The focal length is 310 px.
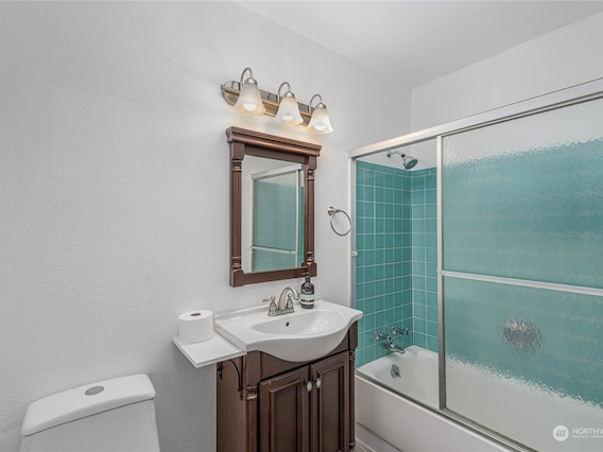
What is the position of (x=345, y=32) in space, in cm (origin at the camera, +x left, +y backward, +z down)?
(-27, -188, -118)

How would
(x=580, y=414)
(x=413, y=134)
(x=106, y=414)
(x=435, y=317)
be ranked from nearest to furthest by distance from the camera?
(x=106, y=414) → (x=580, y=414) → (x=413, y=134) → (x=435, y=317)

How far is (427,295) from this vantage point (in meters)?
2.55

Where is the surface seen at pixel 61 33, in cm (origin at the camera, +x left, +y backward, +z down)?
(92, -114, -74)

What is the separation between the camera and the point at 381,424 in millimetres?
1887

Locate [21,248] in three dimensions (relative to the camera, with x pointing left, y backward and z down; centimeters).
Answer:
(100, -106, 8)

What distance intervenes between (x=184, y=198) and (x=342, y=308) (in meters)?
1.03

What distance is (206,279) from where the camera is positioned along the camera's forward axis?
1.48m

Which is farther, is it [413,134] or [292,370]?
[413,134]

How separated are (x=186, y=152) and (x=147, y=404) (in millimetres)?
1060

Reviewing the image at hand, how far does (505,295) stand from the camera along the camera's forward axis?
58.1 inches

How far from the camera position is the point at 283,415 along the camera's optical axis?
4.30ft

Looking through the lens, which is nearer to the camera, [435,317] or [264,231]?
[264,231]

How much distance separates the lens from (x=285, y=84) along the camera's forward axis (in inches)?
68.4

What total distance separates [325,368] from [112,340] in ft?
3.10

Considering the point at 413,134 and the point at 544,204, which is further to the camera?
the point at 413,134

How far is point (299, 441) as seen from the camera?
135 cm

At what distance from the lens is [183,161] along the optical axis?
4.63ft

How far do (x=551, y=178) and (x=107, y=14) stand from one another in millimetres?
1993

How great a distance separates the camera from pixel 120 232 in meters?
1.25

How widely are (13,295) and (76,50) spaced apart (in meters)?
0.95

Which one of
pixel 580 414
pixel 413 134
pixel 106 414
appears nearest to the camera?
pixel 106 414

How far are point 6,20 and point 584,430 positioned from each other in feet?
9.03
